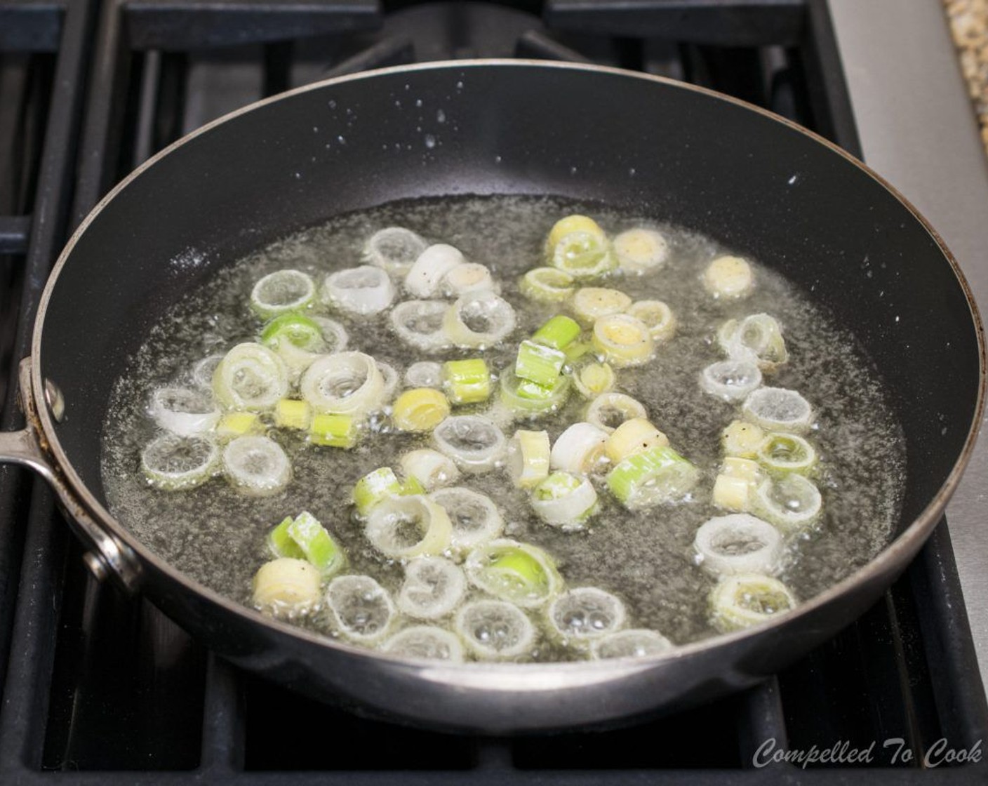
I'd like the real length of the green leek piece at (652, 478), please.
2.3 cm.
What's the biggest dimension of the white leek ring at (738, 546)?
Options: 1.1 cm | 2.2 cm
2.2 cm
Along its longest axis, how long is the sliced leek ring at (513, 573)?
2.4 cm.
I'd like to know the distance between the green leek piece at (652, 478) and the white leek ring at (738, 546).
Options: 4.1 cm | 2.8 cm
2.8 cm
